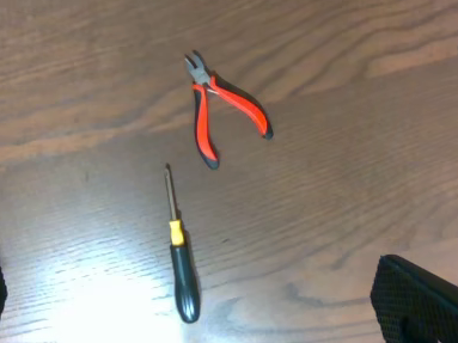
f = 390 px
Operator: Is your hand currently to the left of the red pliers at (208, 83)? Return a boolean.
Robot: True
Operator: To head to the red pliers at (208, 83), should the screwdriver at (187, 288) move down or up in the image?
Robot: Up.
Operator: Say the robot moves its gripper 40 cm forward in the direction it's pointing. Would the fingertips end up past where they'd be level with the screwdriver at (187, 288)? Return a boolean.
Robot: True
